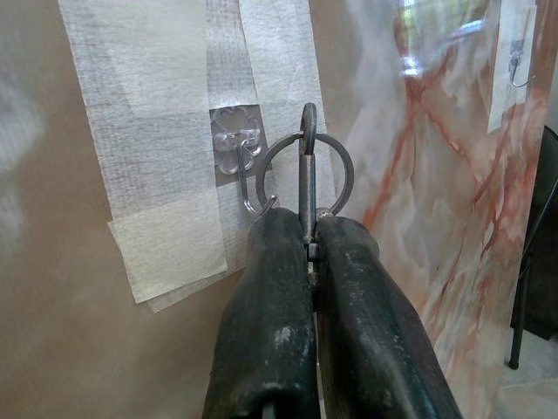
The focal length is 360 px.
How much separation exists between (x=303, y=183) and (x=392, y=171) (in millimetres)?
96

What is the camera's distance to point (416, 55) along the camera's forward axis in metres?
0.19

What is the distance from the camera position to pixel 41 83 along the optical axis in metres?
0.08

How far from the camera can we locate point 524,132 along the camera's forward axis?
1.201 feet

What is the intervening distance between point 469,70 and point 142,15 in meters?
0.23

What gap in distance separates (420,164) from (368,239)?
5.79 inches

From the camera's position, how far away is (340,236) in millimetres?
85

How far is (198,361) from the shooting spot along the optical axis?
12.7 centimetres

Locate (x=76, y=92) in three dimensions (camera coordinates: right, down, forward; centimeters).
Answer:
(-4.9, -2.8, 8.4)

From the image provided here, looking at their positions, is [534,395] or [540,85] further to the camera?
[534,395]

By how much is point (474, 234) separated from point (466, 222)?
0.113ft

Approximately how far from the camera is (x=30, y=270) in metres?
0.09

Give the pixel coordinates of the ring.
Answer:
[348,175]

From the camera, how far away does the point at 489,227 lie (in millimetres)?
350

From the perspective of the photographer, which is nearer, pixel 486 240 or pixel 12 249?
pixel 12 249

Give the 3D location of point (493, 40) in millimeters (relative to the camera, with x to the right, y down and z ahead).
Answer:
(157, -124, 256)

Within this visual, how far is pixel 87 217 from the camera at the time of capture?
9.1 centimetres

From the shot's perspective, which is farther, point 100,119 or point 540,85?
point 540,85
